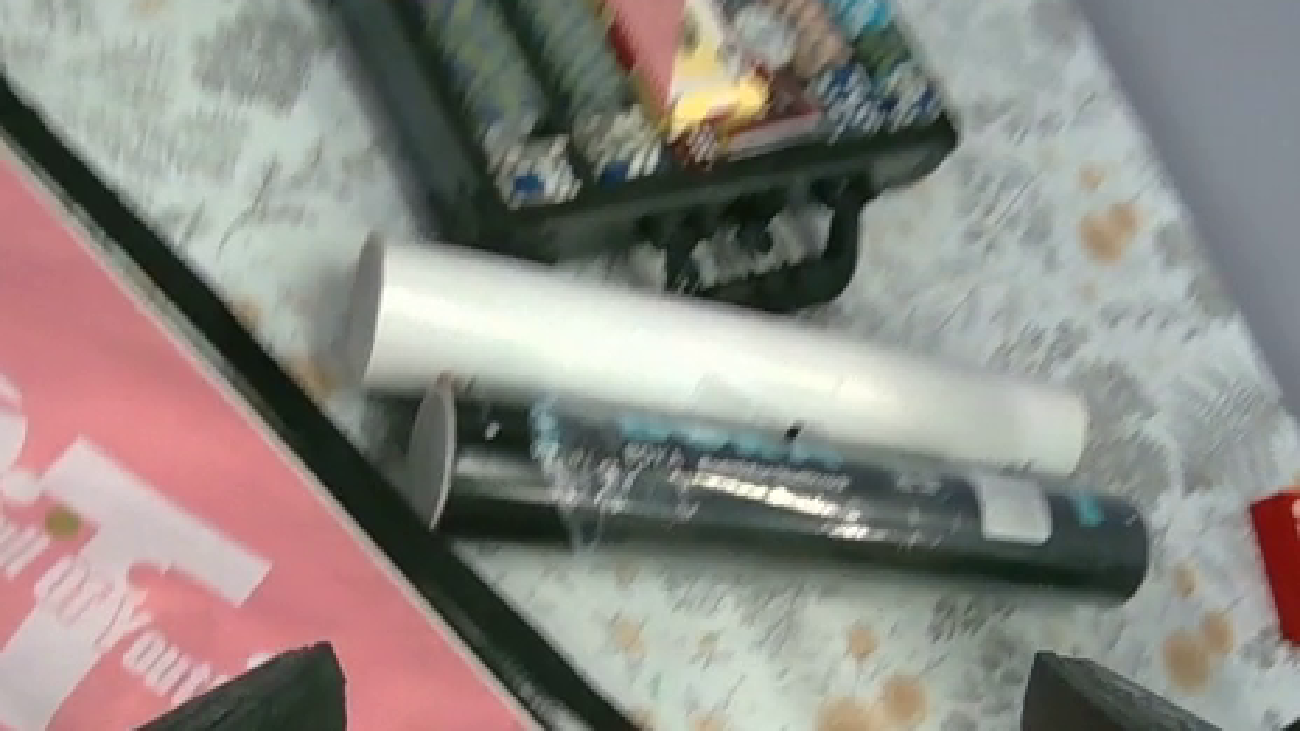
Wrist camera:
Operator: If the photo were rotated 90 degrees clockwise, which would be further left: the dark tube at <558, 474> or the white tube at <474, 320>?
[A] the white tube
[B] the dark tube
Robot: [B] the dark tube
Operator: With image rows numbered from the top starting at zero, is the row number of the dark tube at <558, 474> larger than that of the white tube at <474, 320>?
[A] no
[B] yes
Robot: [B] yes
